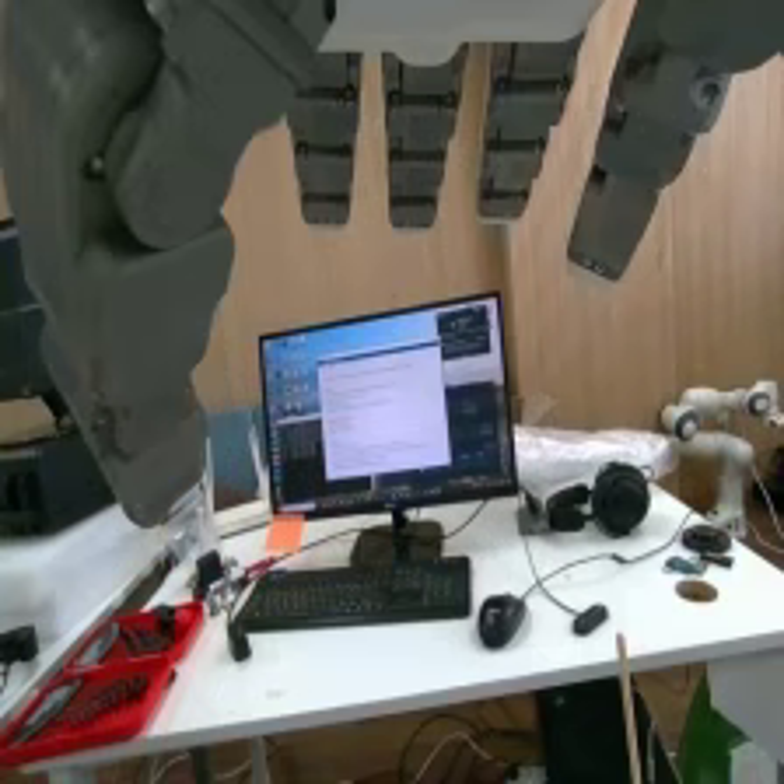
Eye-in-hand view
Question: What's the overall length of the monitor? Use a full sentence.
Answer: The true length of the monitor, not its pixel size, is 20.7 inches.

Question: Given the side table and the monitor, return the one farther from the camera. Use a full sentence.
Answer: Ranking the side table and the monitor by depth, the farther comes out as the monitor.

